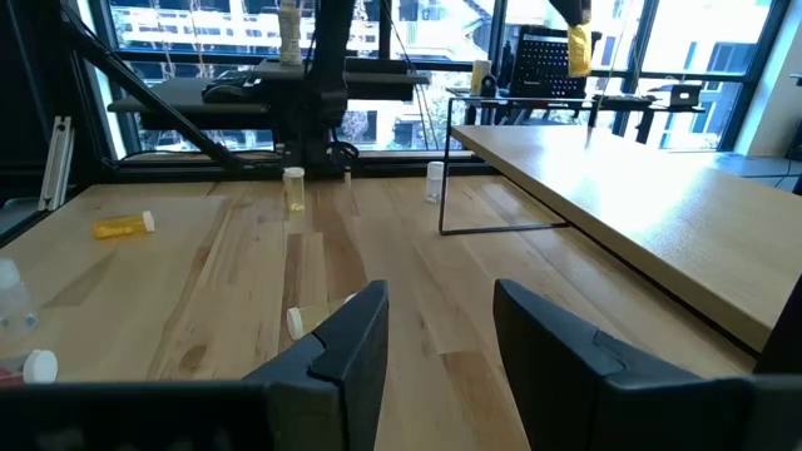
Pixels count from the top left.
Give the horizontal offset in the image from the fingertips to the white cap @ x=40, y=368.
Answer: left: 27.0 cm
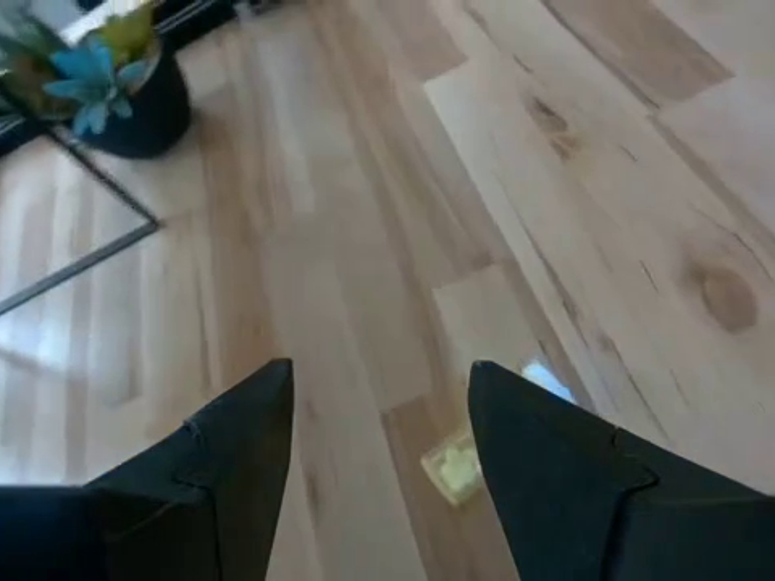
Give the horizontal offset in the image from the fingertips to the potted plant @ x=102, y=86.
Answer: left: 17.2 cm
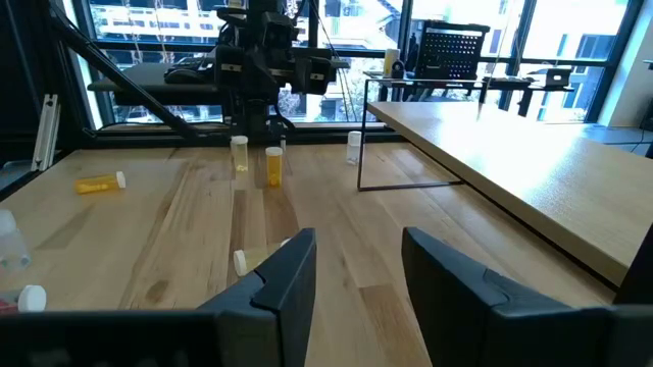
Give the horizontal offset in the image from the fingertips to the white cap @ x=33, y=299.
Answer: left: 27.0 cm
